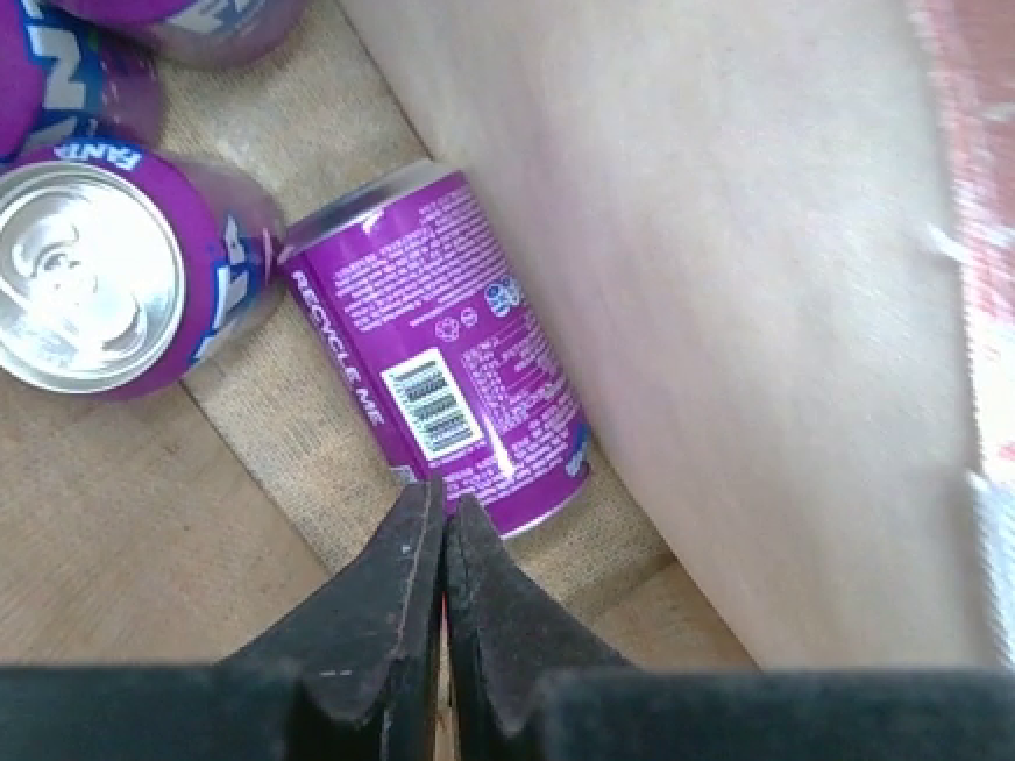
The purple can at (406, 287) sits 260 millimetres from the camera.
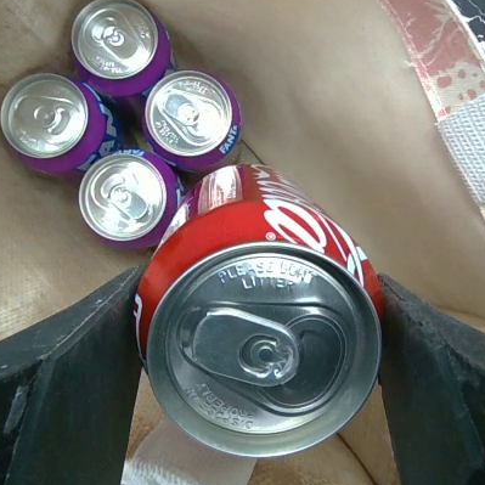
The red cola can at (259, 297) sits 105 millimetres from the camera.
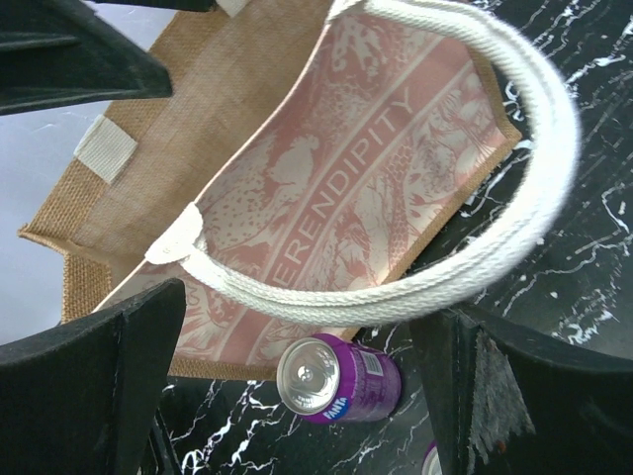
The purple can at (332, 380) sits 274 millimetres from the camera.
